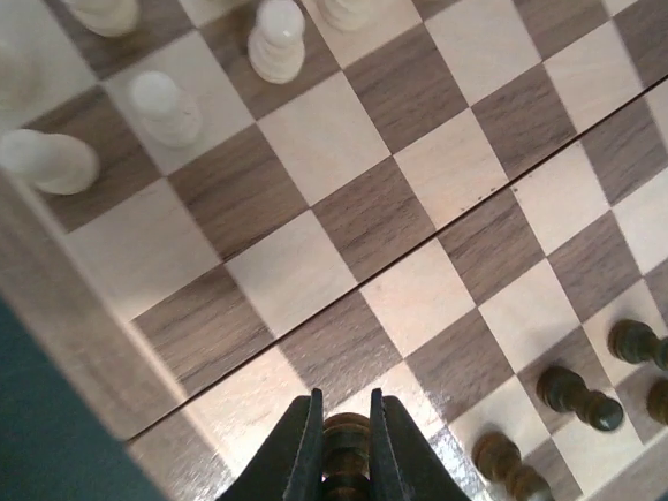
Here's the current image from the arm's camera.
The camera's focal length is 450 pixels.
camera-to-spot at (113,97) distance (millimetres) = 126
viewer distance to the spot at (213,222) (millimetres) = 133
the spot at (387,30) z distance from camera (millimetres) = 139
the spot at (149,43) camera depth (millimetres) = 127
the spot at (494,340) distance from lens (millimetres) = 153
